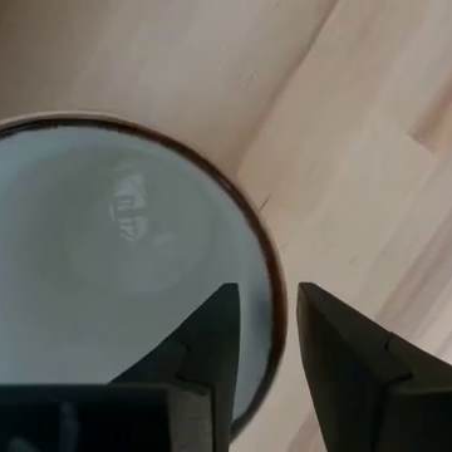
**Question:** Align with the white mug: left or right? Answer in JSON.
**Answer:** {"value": "left"}

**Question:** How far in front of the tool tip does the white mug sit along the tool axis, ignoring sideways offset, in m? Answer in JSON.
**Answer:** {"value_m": 0.076}

